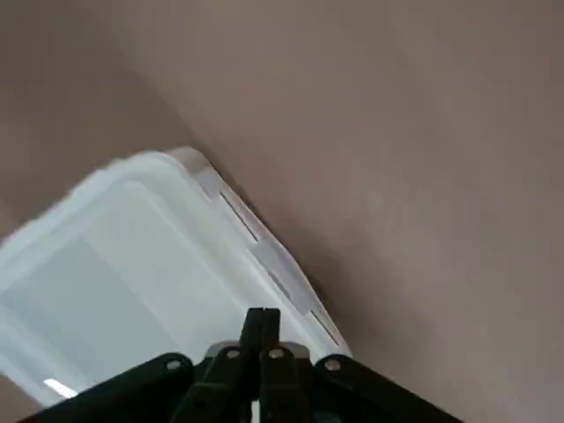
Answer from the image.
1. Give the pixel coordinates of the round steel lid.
Not in view
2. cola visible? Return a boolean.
False
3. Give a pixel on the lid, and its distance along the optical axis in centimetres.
(123,272), 30.6 centimeters
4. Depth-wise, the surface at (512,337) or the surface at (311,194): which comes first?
The surface at (311,194)
